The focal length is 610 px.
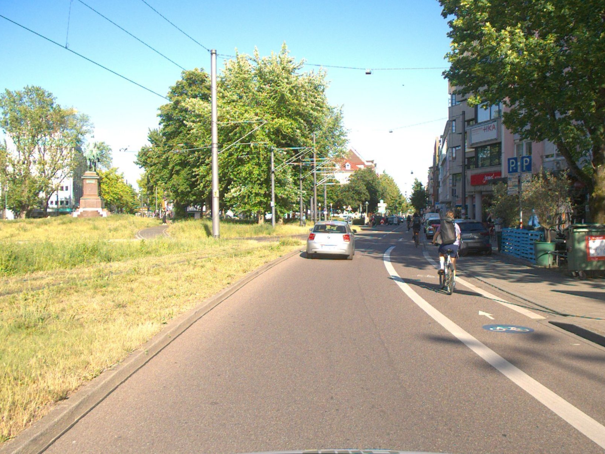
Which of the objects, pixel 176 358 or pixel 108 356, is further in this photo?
pixel 176 358

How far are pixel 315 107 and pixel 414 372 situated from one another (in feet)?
165

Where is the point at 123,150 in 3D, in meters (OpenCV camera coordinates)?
(-11.11, -4.56, 38.22)

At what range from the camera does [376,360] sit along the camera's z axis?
265 inches

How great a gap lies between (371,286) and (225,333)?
6.88 m

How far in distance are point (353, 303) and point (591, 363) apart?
5282 mm

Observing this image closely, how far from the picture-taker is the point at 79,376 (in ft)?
18.1

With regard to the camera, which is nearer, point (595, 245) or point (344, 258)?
point (595, 245)

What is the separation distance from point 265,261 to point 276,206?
118 ft

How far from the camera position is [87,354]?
6.23 meters

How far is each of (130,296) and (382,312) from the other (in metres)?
4.61

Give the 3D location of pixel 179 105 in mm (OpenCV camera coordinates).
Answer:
(-12816, -11978, 63643)

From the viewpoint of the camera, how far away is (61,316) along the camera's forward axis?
8.94 metres

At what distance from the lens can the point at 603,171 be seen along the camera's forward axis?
30567 millimetres

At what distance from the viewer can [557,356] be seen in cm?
708

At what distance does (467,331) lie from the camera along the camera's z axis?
8.67 meters

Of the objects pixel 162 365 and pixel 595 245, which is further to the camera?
pixel 595 245

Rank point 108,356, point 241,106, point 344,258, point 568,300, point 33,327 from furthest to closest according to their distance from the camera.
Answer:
point 241,106
point 344,258
point 568,300
point 33,327
point 108,356

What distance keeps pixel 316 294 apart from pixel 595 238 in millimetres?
7735

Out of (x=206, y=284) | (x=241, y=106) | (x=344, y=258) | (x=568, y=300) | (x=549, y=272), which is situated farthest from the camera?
(x=241, y=106)

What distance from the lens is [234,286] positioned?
12867 mm

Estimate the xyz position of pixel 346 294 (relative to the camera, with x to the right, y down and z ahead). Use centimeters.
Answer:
(92, 135, 1279)

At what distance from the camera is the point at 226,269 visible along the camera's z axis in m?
16.7
